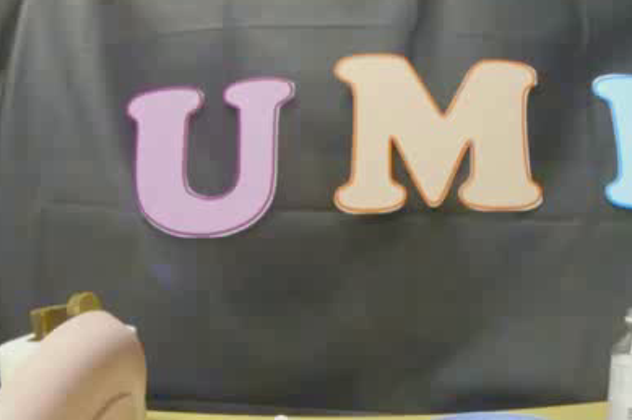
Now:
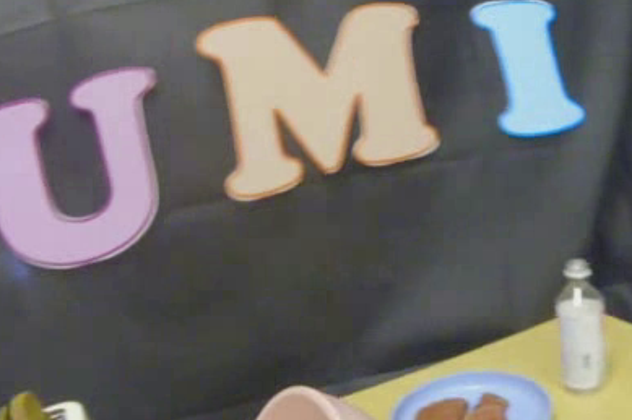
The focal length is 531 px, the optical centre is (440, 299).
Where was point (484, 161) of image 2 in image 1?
[585, 226]
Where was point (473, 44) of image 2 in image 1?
[590, 112]
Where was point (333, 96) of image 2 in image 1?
[447, 137]
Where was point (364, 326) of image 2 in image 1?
[437, 362]
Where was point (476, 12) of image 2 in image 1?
[597, 82]
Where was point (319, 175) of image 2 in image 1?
[421, 206]
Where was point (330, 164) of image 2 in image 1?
[433, 198]
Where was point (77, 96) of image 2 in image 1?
[229, 93]
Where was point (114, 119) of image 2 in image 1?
[254, 118]
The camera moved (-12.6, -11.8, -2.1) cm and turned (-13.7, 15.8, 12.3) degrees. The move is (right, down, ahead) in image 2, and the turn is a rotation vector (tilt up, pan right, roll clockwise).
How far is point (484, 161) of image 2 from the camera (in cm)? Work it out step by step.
Match in image 1: (585, 226)
Lens distortion: too large to triangulate
Depth ≈ 91.3 cm
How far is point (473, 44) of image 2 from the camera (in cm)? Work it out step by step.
Match in image 1: (590, 112)
Lens distortion: too large to triangulate
Depth ≈ 84.4 cm
